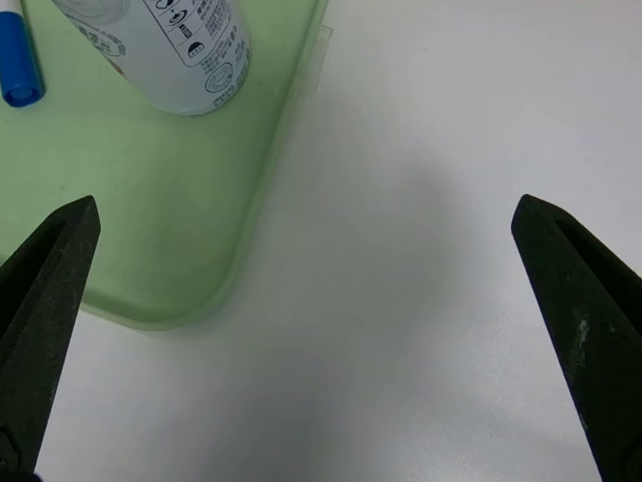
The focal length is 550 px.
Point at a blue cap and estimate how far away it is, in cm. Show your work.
Pixel: (15, 62)
Edge pixels: (0, 12), (26, 105)
Apparent size = sqrt((26 - 0)^2 + (105 - 12)^2) = 97 px
Real size ≈ 4.0 cm
Distance from the camera = focal length * real size / apparent size = 550 * 4.0 / 97 = 22.7 cm
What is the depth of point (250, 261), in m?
0.213
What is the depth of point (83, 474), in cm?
21.1
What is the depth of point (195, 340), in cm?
21.1
